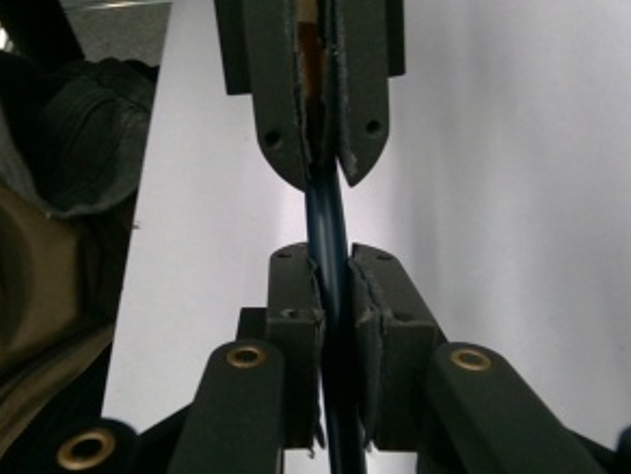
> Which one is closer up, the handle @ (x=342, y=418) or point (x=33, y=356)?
The handle @ (x=342, y=418)
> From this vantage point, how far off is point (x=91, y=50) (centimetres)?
109.0 centimetres
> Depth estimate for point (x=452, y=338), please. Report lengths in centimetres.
15.5 centimetres
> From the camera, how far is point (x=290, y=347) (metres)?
0.072 metres
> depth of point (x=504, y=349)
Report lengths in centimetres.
15.2 centimetres
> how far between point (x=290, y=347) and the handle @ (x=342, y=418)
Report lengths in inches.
0.9 inches
